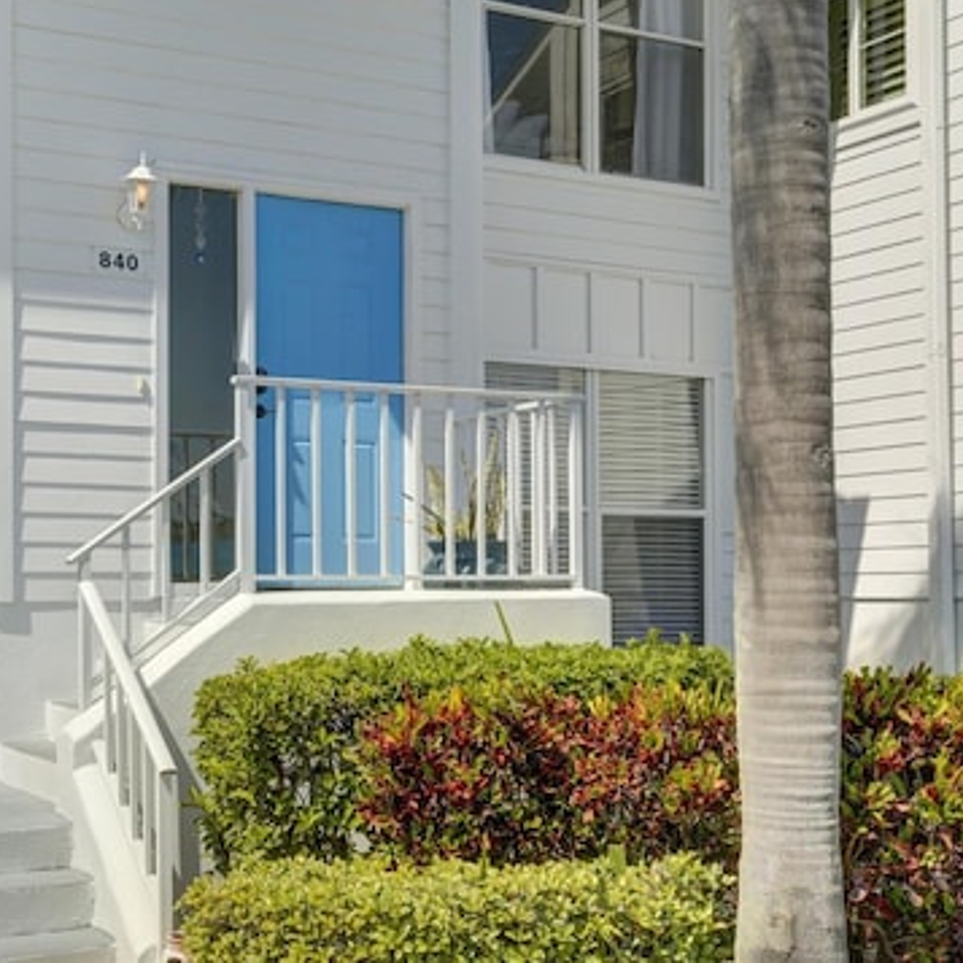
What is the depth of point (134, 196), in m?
8.062
